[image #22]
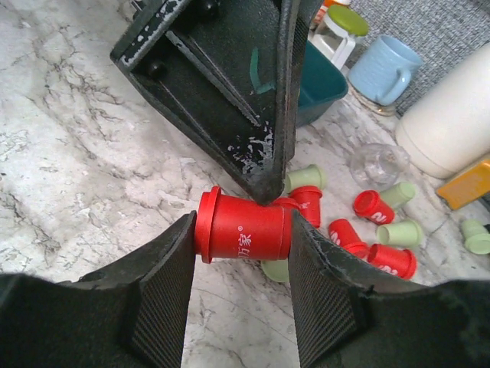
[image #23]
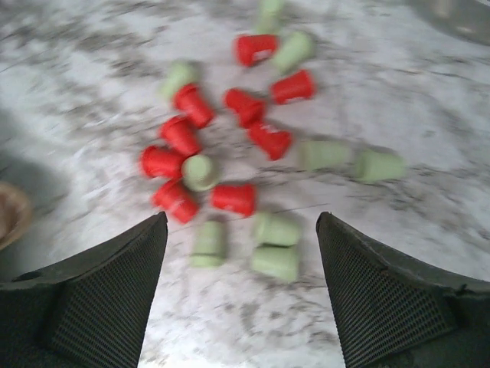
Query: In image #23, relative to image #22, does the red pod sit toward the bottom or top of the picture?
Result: Top.
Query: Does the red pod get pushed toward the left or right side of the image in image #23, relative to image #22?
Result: Left.
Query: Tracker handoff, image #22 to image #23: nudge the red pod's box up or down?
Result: Up.
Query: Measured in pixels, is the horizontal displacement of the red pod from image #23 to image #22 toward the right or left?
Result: Right.
